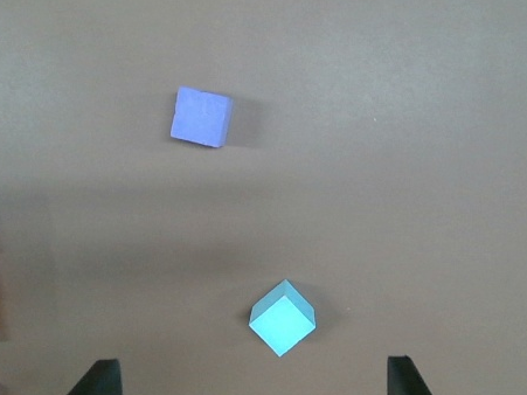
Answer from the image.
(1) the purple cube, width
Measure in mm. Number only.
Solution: 64
